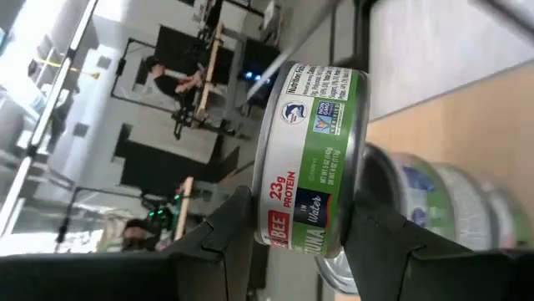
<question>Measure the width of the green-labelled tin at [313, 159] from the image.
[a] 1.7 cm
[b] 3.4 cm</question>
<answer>b</answer>
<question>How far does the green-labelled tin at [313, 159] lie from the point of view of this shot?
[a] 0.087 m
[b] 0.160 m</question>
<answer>a</answer>
